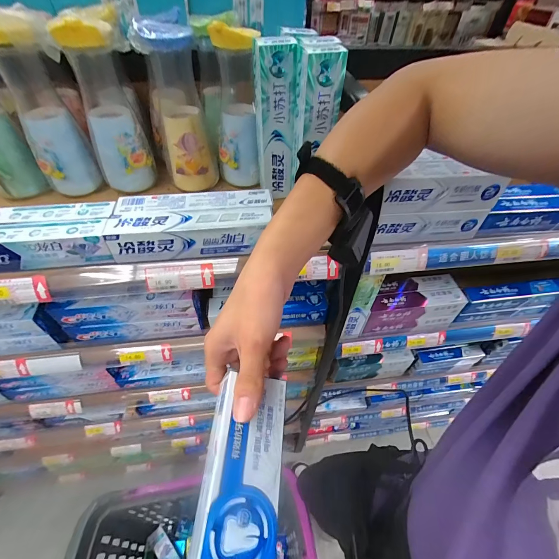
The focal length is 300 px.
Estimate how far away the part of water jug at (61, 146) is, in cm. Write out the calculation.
Endpoints: (41, 107), (80, 196)
Real span ≈ 16.3 cm
Span in the image = √((80 − 41)² + (196 − 107)²) = 97 px
Depth = focal length × real span / span in the image = 300 × 16.3 / 97 = 50.4 cm
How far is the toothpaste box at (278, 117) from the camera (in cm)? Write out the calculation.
Endpoints: (275, 36), (275, 198)
Real span ≈ 24.9 cm
Span in the image = 198 − 36 = 162 px
Depth = focal length × real span / span in the image = 300 × 24.9 / 162 = 46.1 cm
